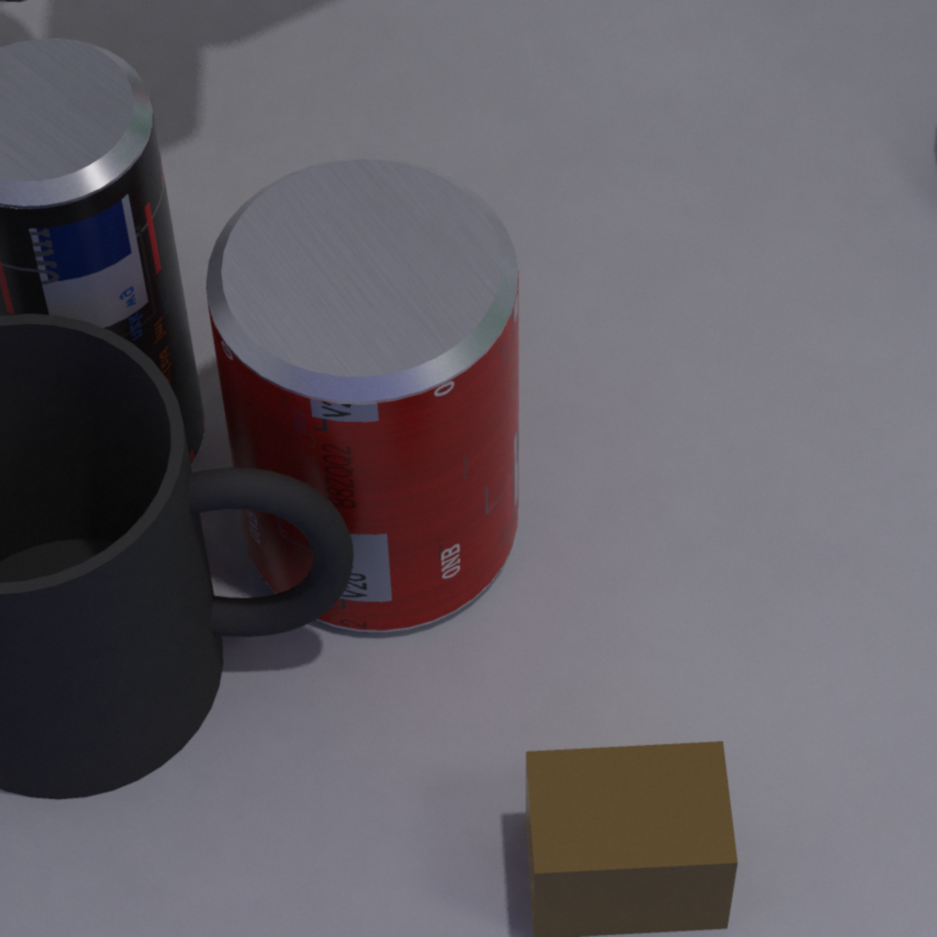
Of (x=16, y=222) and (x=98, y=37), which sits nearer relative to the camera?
(x=16, y=222)

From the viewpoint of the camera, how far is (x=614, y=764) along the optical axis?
621 mm

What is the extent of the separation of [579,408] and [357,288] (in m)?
0.13

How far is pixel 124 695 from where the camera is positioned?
62.8cm

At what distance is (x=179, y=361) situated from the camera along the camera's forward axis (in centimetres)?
67.7

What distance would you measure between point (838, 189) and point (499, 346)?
19.6 centimetres

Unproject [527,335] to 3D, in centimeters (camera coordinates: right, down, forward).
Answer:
(1.7, -3.8, 74.1)

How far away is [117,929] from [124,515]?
11.1 cm

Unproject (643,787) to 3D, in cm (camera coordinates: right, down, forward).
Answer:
(4.1, 7.6, 61.8)

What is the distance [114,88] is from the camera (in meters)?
0.61

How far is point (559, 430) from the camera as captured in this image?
2.367ft

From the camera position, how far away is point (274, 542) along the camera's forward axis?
26.14 inches

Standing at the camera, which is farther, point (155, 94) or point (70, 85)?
point (155, 94)

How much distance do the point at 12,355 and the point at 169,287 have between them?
0.05 m

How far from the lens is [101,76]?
24.32 inches

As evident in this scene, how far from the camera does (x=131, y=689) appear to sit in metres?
0.63

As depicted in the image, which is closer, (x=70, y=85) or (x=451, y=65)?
(x=70, y=85)
